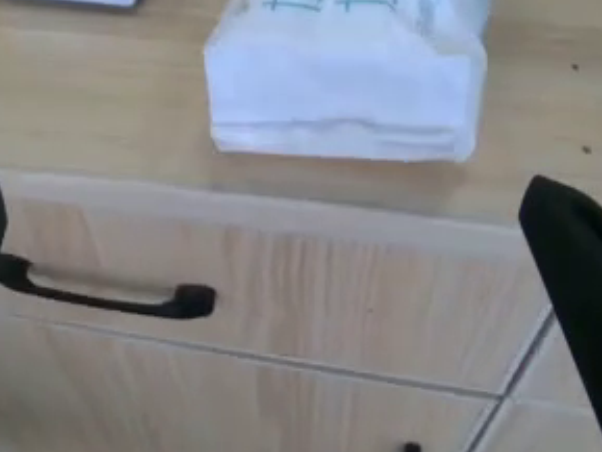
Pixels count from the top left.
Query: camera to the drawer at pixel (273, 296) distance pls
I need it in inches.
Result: Estimated at 14.0 inches.
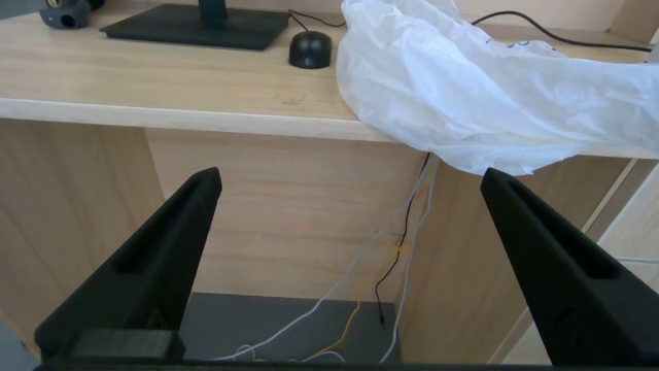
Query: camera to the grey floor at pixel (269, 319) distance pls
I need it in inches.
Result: Estimated at 42.9 inches.
